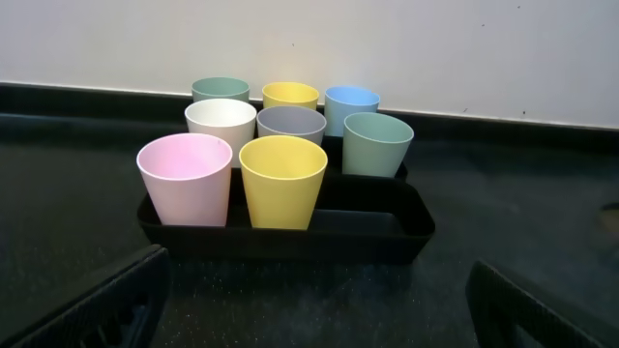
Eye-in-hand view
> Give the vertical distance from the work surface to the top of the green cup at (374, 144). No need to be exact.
0.09 m
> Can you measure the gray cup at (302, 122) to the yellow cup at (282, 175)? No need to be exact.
0.08 m
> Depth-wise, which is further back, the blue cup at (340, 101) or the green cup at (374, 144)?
the blue cup
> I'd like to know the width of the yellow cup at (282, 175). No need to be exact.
0.06 m
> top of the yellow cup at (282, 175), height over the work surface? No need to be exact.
0.09 m
